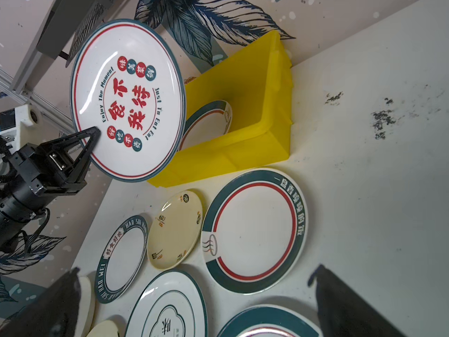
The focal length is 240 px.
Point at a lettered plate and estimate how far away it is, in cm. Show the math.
Location: (128, 92)
Edge pixels: (101, 27), (155, 174)
Span in pixels = sqrt((155 - 101)**2 + (174 - 27)**2) = 157 px
Actual span ~ 20.1 cm
Distance = focal length * actual span / span in pixels = 240 * 20.1 / 157 = 30.7 cm
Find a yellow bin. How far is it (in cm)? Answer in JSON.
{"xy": [249, 80], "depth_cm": 55.1}
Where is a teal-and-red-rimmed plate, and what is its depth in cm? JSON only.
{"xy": [268, 332], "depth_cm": 27.0}
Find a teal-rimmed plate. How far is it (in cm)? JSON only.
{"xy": [165, 331], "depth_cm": 36.4}
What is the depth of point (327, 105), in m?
0.399
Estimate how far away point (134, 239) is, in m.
0.558
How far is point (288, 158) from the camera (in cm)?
38.8
